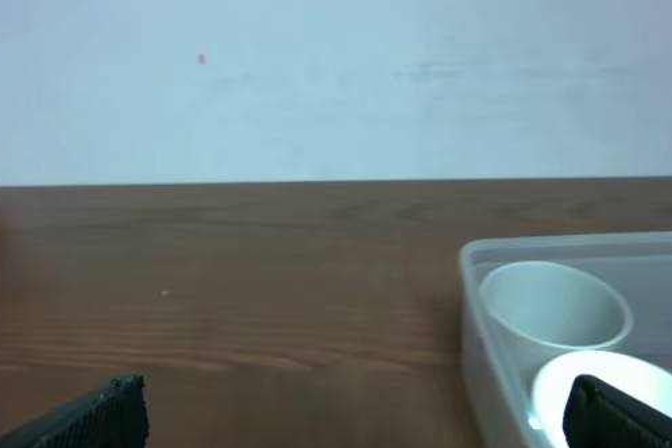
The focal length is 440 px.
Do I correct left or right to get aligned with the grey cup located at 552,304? right
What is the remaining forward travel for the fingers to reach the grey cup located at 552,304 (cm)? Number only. 16.6
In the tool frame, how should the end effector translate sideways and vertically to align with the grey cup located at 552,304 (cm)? right by 12.9 and down by 8.7
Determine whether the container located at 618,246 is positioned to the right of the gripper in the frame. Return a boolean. True
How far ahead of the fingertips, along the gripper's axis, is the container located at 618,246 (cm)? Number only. 19.2
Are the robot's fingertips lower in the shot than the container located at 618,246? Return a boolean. True
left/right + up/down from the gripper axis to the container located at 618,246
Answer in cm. right by 17.9 and down by 5.8
